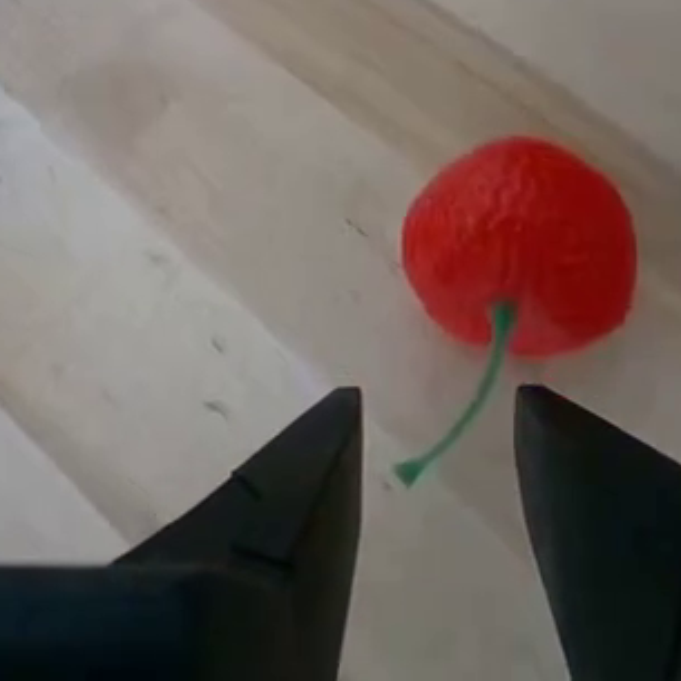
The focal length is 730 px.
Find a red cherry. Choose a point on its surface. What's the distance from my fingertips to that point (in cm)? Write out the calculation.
Where the fingertips would meet: pixel (443, 412), depth ≈ 11.0 cm
Red cherry: pixel (519, 244), depth ≈ 11.2 cm
Forward = object depth − fingertip depth = 11.2 − 11.0 = 0.2 cm
Right of the fingertips ≈ 1.2 cm
Down from the fingertips ≈ -2.5 cm
Distance = √(forward² + right² + down²) = √(0.2² + 1.2² + (-2.5)²) = 2.8 cm
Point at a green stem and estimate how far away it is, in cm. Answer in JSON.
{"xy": [465, 407], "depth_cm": 13.5}
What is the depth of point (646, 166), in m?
0.147
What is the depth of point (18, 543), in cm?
13.3
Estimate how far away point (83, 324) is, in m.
0.144
